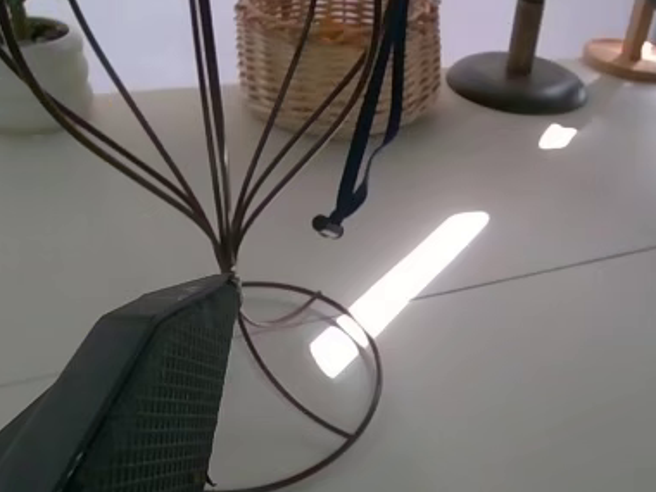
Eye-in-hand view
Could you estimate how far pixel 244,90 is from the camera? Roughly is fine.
26 inches
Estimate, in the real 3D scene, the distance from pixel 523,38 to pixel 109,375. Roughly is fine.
29 inches
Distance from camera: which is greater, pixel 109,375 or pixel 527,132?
pixel 527,132
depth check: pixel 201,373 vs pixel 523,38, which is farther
pixel 523,38
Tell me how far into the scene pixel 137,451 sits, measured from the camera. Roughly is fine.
3 inches
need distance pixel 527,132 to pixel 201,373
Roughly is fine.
26 inches
